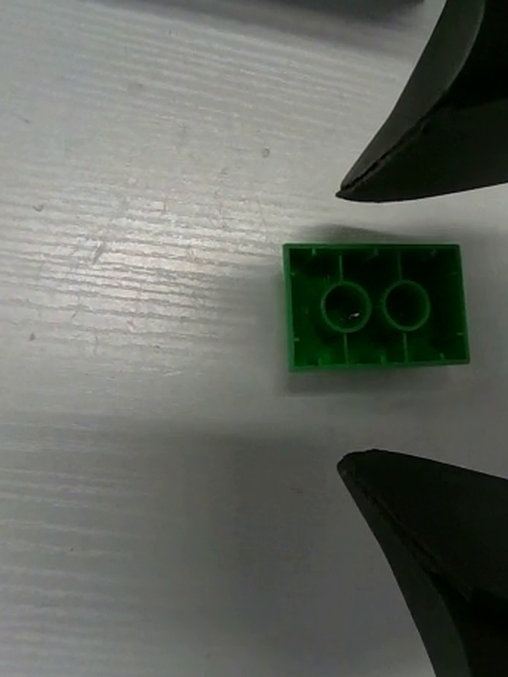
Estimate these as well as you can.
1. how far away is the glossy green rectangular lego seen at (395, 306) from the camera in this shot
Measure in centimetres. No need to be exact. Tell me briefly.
About 15 cm from the camera.
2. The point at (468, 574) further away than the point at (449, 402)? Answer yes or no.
no
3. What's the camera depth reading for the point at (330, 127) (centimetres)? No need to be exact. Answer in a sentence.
The depth is 17 cm.
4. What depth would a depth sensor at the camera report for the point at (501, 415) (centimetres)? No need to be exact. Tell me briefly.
About 17 cm from the camera.
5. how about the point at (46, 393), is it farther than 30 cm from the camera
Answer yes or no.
no
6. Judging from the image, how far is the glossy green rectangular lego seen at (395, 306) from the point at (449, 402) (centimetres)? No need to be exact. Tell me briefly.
Straight line: 4 cm.
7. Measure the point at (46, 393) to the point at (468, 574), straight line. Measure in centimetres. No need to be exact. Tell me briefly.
Close to 11 cm.
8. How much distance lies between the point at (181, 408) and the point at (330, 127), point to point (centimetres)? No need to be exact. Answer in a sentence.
I get 9 cm.
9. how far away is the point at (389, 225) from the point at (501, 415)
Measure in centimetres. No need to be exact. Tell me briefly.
Looks like 7 cm.
